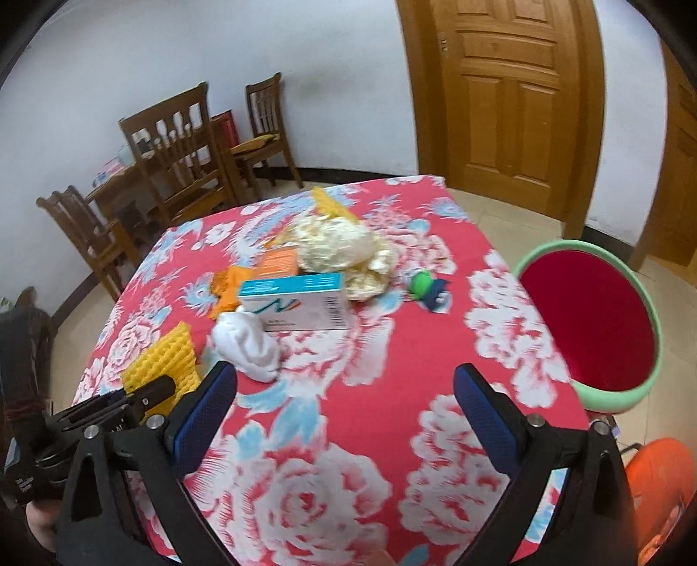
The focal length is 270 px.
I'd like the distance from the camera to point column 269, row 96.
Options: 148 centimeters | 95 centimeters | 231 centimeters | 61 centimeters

148 centimeters

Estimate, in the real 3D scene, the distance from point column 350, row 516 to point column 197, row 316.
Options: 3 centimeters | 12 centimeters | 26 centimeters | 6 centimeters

26 centimeters

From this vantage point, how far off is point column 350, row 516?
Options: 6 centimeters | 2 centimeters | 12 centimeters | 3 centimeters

12 centimeters

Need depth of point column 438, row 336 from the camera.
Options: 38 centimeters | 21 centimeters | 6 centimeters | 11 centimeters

21 centimeters

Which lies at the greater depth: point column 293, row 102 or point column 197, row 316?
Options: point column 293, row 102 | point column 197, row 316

point column 293, row 102

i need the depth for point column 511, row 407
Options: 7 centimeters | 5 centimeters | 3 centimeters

7 centimeters

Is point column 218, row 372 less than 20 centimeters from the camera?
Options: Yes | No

Yes

